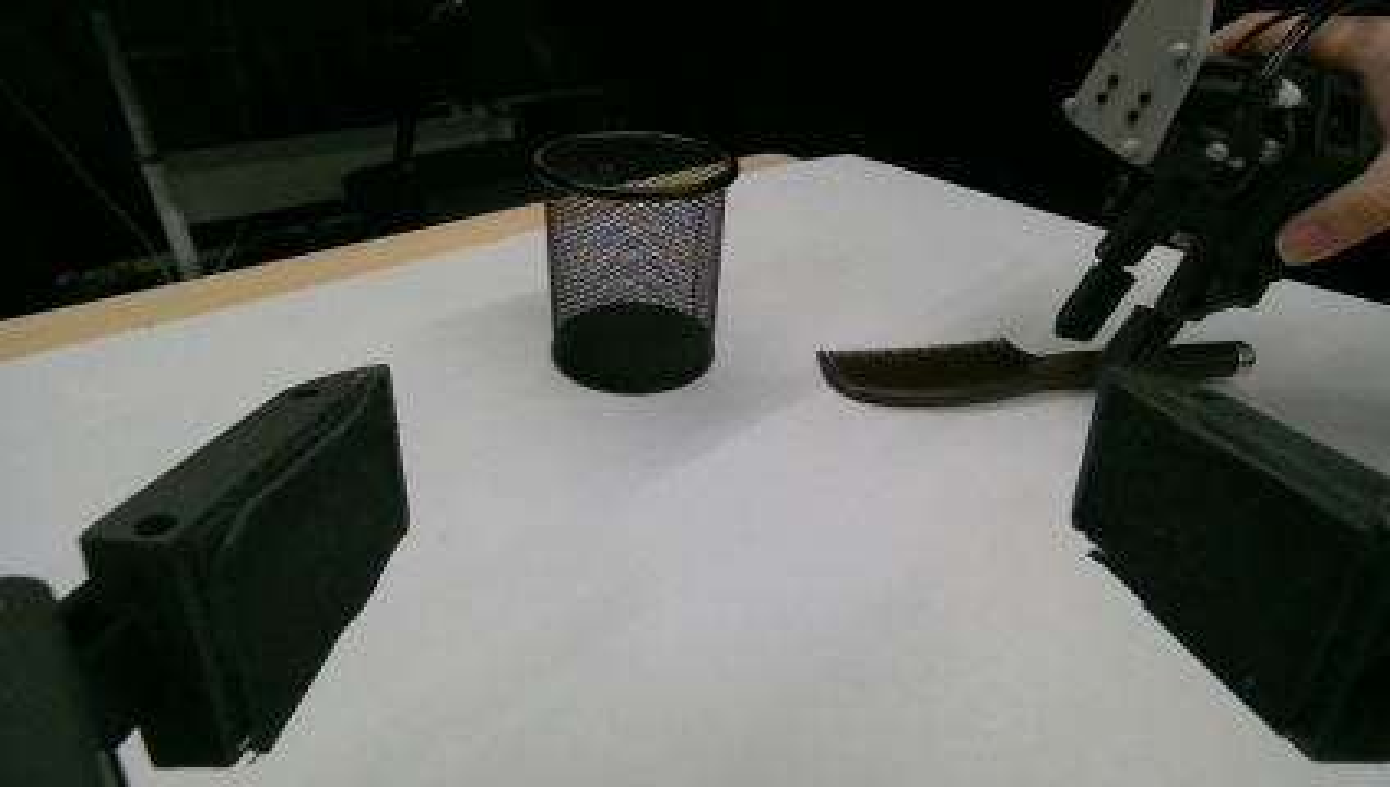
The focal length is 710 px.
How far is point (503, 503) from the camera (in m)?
0.271
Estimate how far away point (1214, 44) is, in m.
0.295
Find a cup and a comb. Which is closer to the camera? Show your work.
Cup: pixel (621, 273), depth ≈ 30.2 cm
Comb: pixel (968, 372), depth ≈ 35.5 cm
Compare the depths: 30.2 < 35.5
Closer to the camera: cup
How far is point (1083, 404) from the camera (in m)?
0.351
